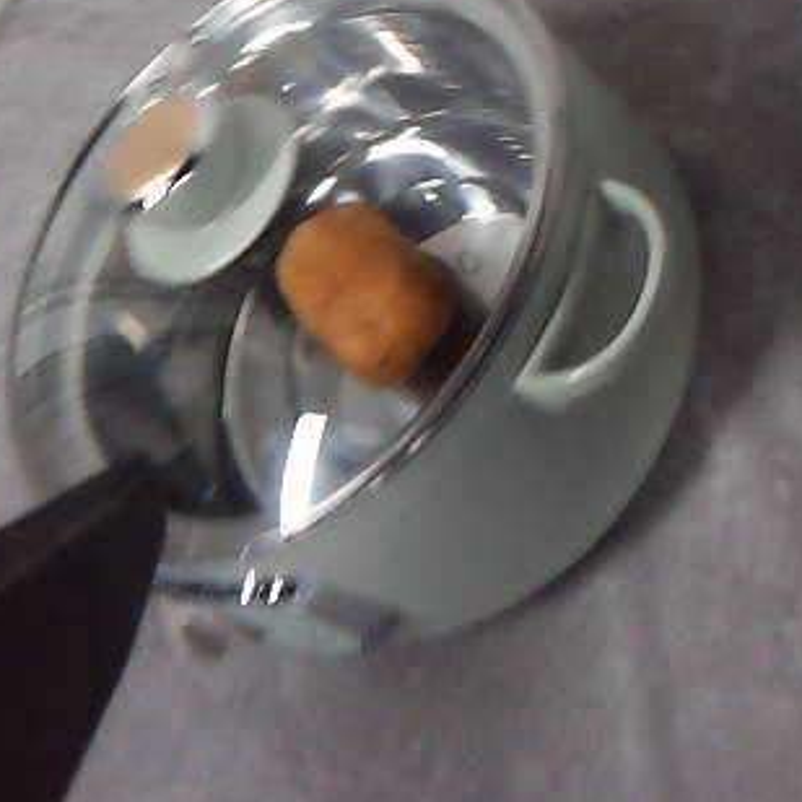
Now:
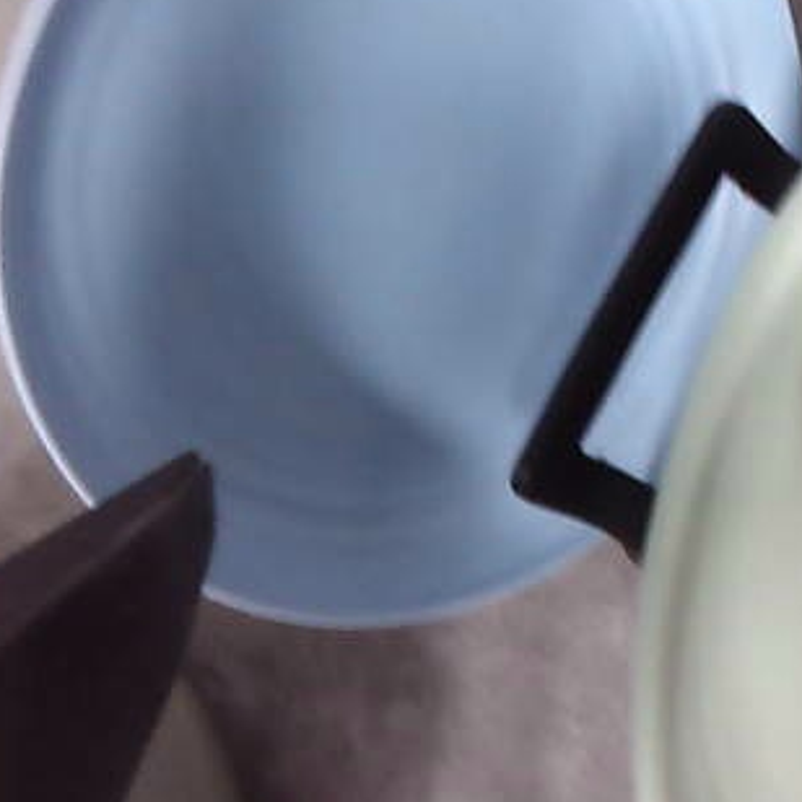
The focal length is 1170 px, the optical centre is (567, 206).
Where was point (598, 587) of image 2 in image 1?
out of view
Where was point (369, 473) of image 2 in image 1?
out of view
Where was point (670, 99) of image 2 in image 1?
out of view
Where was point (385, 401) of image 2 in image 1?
out of view
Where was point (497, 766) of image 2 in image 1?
out of view
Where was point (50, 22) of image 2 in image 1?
out of view
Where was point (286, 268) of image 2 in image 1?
out of view
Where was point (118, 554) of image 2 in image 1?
on the gripper
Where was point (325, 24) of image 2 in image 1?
out of view
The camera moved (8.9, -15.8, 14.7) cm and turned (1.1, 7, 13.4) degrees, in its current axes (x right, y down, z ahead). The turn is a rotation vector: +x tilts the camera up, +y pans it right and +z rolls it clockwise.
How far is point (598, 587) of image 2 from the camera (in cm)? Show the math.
In image 1: out of view, so can't triangulate
Depth by eye: about 33.0 cm
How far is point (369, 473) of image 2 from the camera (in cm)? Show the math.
In image 1: out of view, so can't triangulate
Depth by eye: about 28.4 cm
